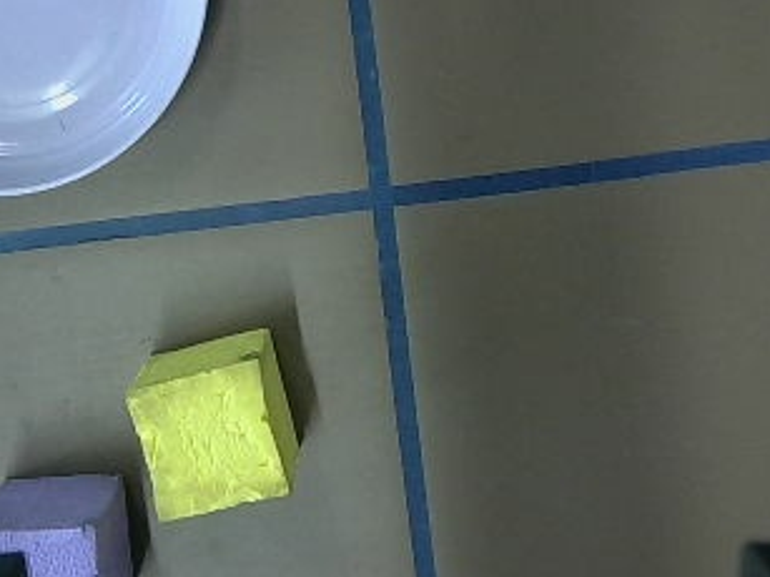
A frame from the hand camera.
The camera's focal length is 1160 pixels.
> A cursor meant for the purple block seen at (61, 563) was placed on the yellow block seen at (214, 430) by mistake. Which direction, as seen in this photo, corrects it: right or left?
left
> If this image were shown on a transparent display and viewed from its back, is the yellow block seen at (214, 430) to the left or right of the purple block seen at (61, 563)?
left
